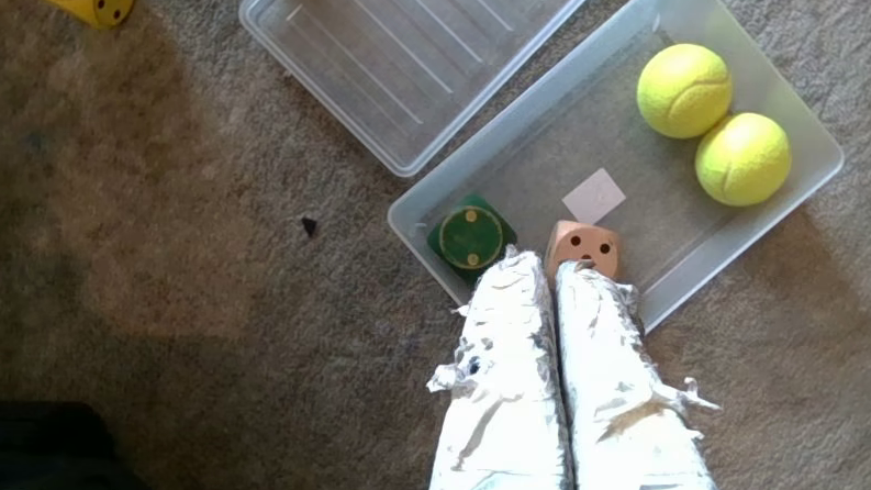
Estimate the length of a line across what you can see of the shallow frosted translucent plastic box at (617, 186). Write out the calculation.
Physical span: about 20.4 cm
Edges: (533, 87), (702, 285)
Span in the image = sqrt((702 - 533)^2 + (285 - 87)^2) = 260 px
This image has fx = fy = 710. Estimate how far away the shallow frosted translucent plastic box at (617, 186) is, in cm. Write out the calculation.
Distance from the camera = focal length * physical span / span in the image = 710 * 20.4 / 260 = 55.7 cm
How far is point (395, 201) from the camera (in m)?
0.569
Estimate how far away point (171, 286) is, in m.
0.576
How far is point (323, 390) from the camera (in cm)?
57.8
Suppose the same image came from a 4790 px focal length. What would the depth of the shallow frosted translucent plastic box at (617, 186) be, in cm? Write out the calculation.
Distance from the camera = focal length * physical span / span in the image = 4790 * 20.4 / 260 = 375.8 cm
